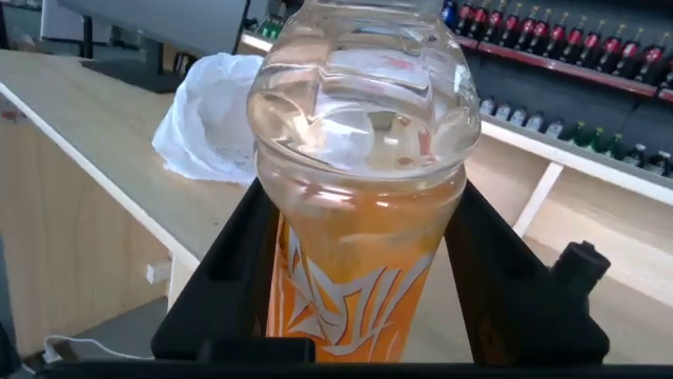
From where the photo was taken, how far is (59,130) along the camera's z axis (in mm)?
536

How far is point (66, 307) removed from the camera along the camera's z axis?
1.227 m

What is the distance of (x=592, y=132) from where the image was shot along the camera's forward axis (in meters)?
1.868

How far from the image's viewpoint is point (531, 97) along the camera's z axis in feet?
6.609

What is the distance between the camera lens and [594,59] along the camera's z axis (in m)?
1.759

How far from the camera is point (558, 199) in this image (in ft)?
1.949

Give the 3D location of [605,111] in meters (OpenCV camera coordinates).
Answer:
(1.457, -0.426, 1.829)

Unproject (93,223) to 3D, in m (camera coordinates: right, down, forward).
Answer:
(-0.817, 0.113, 1.160)

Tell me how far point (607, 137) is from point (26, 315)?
268.2 centimetres

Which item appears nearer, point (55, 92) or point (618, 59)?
point (55, 92)

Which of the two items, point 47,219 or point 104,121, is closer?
point 104,121

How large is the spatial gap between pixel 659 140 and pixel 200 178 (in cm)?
222.7

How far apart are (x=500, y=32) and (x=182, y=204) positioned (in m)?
2.014

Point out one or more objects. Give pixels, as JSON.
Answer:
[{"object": "bottle", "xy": [362, 125]}]

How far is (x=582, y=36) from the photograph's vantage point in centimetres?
176.1

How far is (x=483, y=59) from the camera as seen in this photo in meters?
2.107

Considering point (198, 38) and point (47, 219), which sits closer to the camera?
point (198, 38)

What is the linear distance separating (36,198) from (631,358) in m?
1.400
